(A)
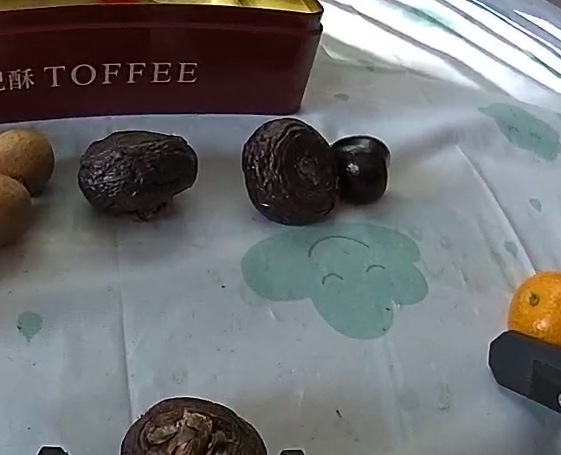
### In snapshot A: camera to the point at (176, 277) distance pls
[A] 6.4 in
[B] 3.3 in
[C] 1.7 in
[A] 6.4 in

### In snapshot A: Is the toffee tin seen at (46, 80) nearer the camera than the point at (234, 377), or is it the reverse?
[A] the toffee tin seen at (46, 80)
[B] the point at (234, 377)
[B] the point at (234, 377)

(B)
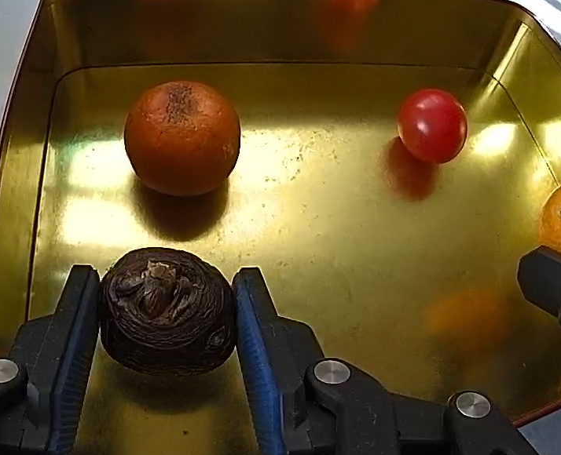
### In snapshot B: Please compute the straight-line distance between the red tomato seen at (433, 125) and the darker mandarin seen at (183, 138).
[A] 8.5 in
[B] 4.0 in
[B] 4.0 in

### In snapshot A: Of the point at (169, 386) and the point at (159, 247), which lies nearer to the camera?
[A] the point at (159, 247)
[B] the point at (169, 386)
[B] the point at (169, 386)

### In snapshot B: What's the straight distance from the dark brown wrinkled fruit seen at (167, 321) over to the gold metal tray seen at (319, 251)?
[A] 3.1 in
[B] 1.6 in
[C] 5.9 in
[A] 3.1 in

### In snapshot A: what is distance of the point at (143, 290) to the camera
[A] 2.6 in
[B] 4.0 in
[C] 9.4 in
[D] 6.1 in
[D] 6.1 in

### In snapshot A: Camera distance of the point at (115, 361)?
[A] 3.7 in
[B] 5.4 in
[B] 5.4 in

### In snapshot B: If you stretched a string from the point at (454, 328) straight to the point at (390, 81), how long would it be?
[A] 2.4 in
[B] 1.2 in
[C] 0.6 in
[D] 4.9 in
[D] 4.9 in

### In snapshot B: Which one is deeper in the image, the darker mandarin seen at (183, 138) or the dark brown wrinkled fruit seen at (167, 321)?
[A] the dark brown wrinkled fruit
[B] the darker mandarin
[B] the darker mandarin

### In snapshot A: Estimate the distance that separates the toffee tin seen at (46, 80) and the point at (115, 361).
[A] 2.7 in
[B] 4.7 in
[B] 4.7 in

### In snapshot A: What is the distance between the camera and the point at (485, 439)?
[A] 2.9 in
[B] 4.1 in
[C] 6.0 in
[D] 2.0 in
[C] 6.0 in

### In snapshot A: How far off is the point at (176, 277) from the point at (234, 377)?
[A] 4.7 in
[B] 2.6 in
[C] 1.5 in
[C] 1.5 in

